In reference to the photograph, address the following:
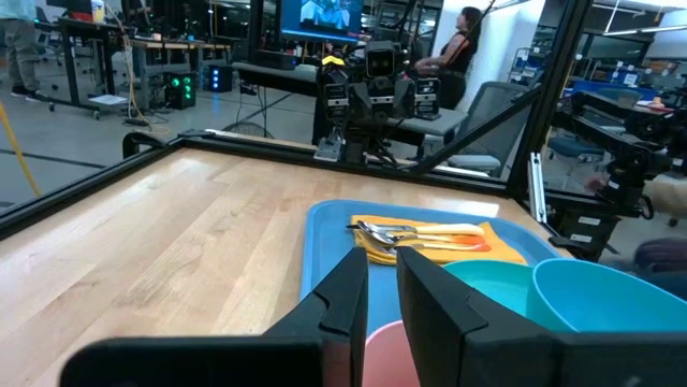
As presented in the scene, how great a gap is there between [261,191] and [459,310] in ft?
1.792

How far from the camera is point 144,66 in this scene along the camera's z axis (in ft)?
12.126

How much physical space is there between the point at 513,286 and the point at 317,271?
0.228 metres

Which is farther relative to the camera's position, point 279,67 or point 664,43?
point 664,43

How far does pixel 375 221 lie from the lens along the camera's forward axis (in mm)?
521

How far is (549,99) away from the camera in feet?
2.229

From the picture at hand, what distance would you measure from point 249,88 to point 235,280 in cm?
108.7

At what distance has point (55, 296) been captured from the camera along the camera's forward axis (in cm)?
30.6

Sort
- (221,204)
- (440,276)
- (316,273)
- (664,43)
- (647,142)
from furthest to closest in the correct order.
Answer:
(664,43) → (647,142) → (221,204) → (316,273) → (440,276)

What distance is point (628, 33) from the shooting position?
12.180 feet

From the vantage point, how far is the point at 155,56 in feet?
13.445

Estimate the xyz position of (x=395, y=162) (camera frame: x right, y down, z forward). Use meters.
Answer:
(0.111, -0.078, 0.782)

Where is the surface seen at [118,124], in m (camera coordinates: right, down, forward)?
(-2.458, -0.790, 3.717)

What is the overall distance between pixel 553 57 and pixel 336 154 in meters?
0.465

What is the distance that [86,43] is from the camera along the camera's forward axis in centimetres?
368.8

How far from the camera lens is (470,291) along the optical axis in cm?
7.4

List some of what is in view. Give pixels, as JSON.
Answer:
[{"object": "cup", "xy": [386, 349]}]

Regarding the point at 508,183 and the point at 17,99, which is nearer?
the point at 508,183
